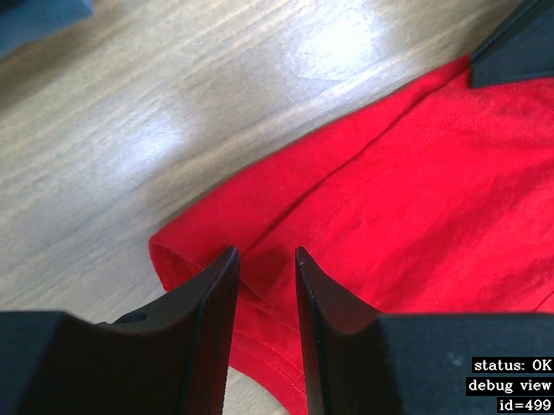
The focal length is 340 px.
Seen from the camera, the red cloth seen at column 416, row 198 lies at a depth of 17.5 cm.
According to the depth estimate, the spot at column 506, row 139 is 17.1 cm from the camera.
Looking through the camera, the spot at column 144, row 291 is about 17.0 cm away.
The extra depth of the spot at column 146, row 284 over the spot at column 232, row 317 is 4.3 cm.
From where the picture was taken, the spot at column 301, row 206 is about 16.3 cm away.
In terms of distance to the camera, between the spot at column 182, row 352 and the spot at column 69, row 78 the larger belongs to the spot at column 69, row 78.
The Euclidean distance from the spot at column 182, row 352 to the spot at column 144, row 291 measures 11.9 cm.
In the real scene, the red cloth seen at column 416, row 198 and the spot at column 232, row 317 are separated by 11.2 cm, point to point.
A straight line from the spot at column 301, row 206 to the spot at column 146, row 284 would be 8.7 cm long.
